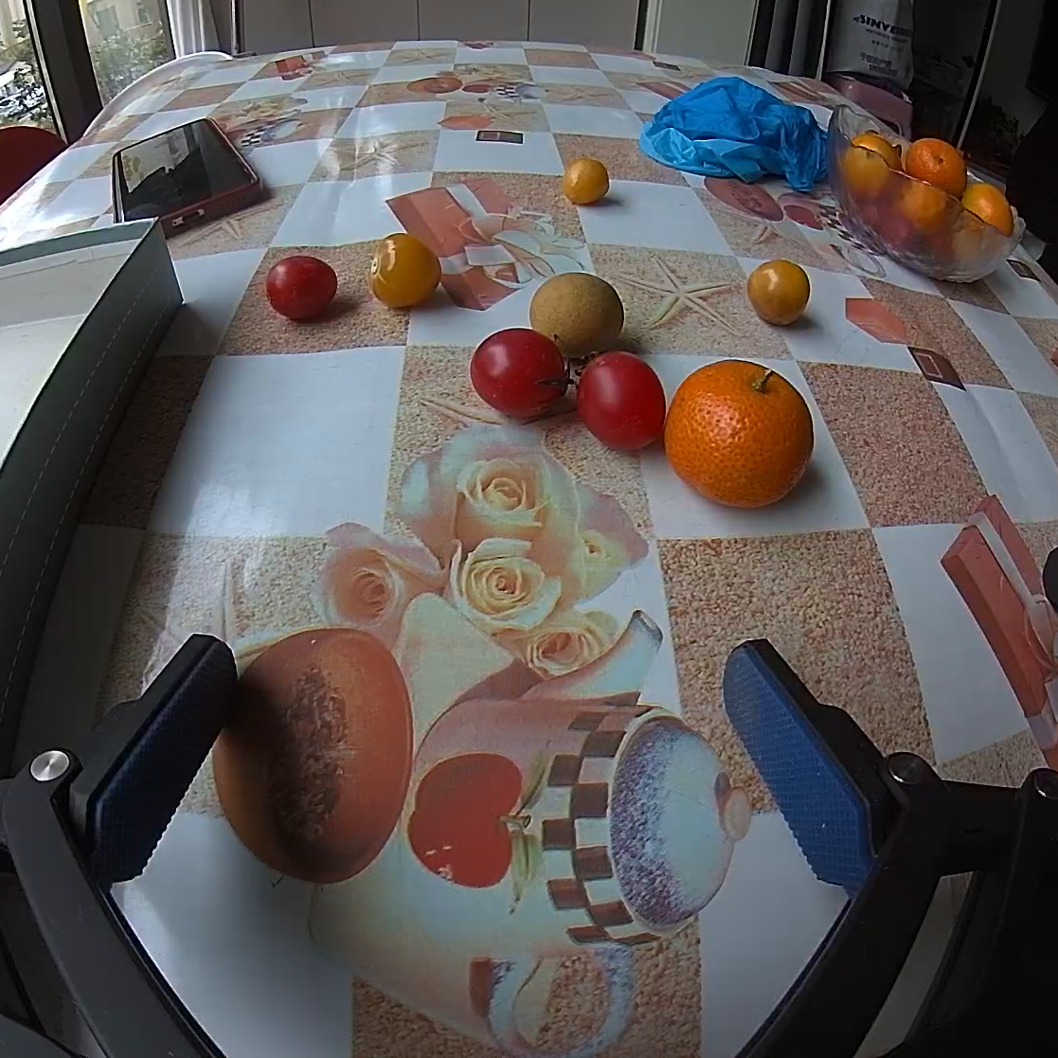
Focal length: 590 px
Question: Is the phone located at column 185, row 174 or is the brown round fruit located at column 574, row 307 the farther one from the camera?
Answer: the phone

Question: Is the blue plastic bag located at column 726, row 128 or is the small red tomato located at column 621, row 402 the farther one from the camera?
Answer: the blue plastic bag

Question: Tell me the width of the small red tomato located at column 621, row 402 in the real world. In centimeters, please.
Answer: roughly 2.3 centimeters

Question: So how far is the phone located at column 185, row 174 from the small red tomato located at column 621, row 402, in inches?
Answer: roughly 10.6 inches

